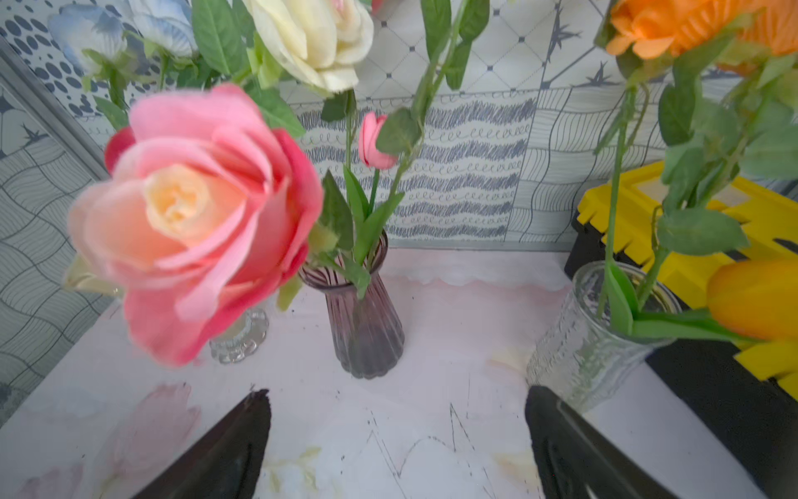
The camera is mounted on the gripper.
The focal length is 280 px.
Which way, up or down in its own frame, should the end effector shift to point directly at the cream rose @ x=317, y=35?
Up
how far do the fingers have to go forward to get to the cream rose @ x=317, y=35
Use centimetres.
Around 11.9 cm
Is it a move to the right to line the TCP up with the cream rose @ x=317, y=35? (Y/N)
N
